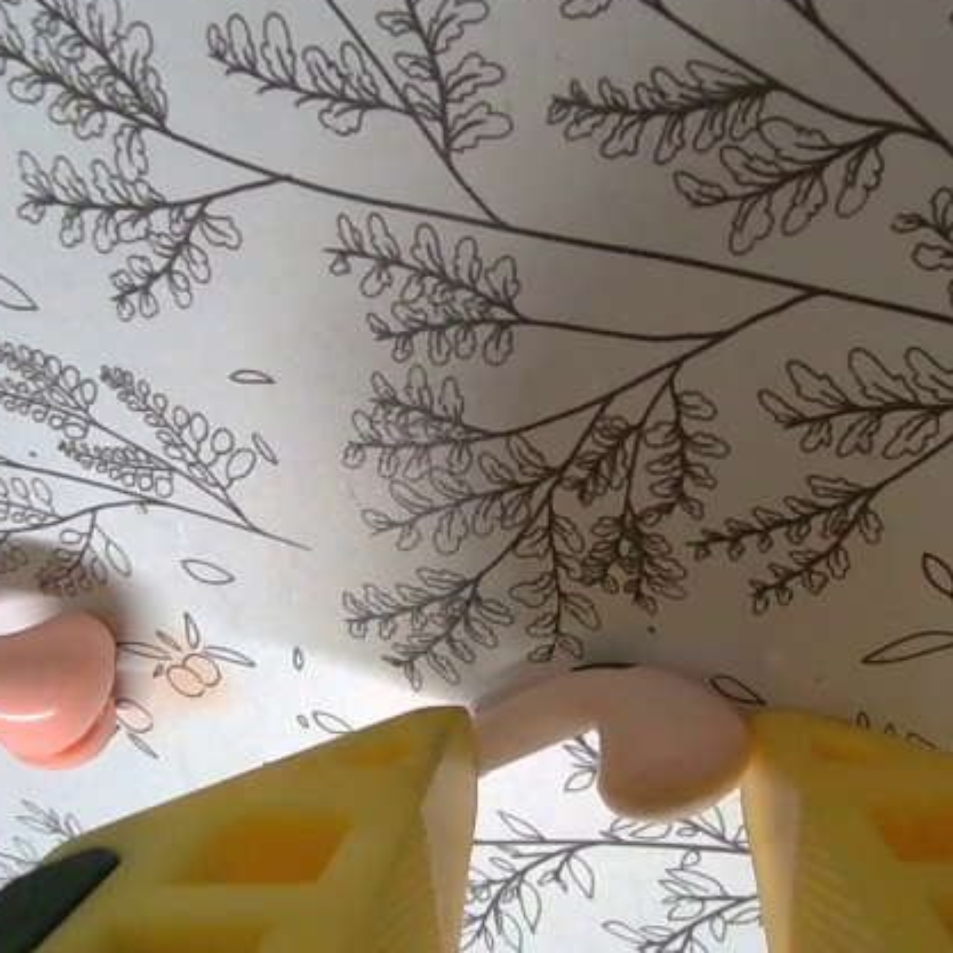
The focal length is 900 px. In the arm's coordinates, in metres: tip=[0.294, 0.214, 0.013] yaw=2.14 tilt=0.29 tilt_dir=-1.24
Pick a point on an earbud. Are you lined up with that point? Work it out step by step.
Earbud: pixel (670, 737)
Where the gripper would land: (609, 743)
Offset right in the image ≈ 0.007 m
Offset up in the image ≈ 0.005 m
Image right, in the arm's axes = (cos(yaw), sin(yaw)) = (cos(2.14), sin(2.14)) = (-0.539, 0.842)
Image up, in the arm's axes = (-sin(yaw), cos(yaw)) = (-0.842, -0.539)
Move = offset right × image right + offset up × image up = 0.007 × (-0.539, 0.842) + 0.005 × (-0.842, -0.539) = (-0.008, 0.003) m
Target = tip + move = (0.294, 0.214) + (-0.008, 0.003) = (0.286, 0.217) m
Length of the move = √((-0.008)² + 0.003²) = 0.009 m
Lined up (within 0.02 m)? 0.009 < 0.02, so yes
